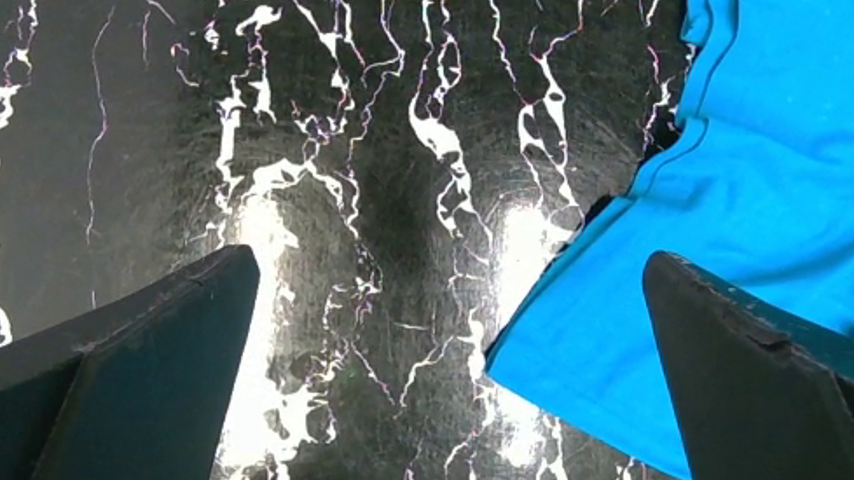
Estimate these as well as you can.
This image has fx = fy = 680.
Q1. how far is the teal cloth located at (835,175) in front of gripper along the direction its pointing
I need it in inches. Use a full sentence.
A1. The forward offset of the teal cloth located at (835,175) from the gripper's fingertips along the approach axis is 6.0 inches.

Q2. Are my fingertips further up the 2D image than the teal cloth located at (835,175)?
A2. Nope.

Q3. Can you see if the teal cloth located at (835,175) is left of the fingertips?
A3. nope

